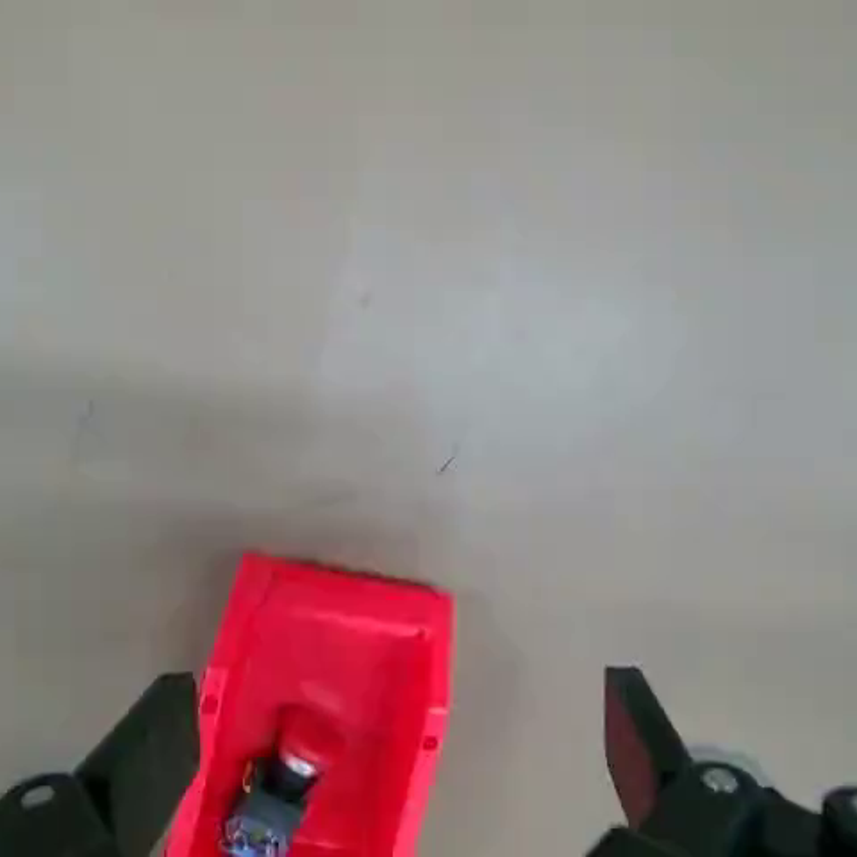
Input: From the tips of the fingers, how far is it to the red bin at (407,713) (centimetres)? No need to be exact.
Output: 22 centimeters
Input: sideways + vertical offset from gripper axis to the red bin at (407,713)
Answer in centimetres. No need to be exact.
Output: 1 centimeter to the left, 11 centimeters down
